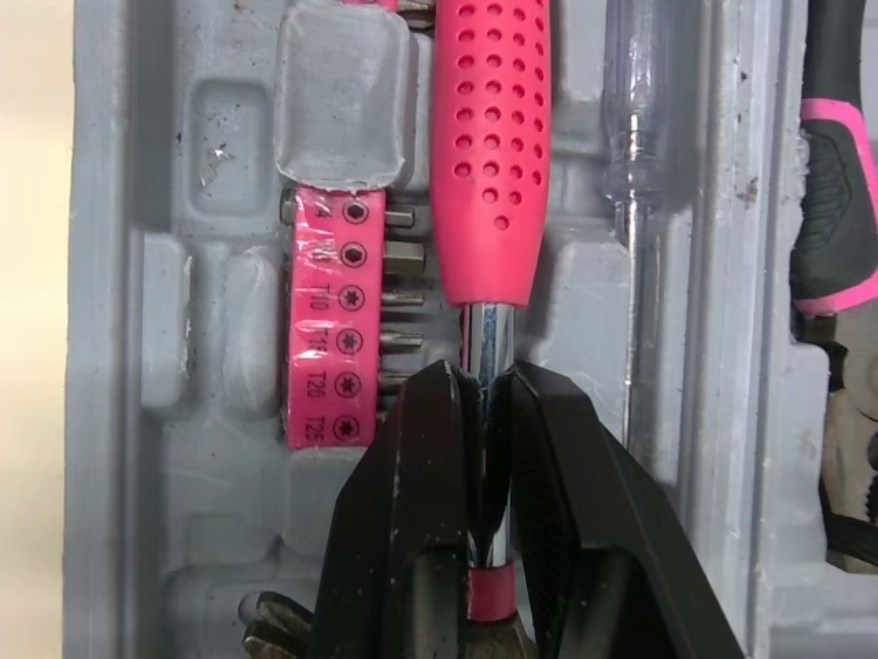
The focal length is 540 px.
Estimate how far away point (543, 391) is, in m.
0.083
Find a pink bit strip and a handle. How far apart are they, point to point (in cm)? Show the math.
Pink bit strip: at (332, 330), depth ≈ 9.3 cm
Handle: at (490, 136), depth ≈ 9.3 cm
Difference in the image plane ≈ 4.4 cm
Depth difference = 9.3 - 9.3 = 0.0 cm
Total distance = √(difference in the image plane² + depth difference²) = √(4.4² + 0.0²) = 4.4 cm
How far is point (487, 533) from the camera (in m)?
0.088
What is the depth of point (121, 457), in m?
0.086
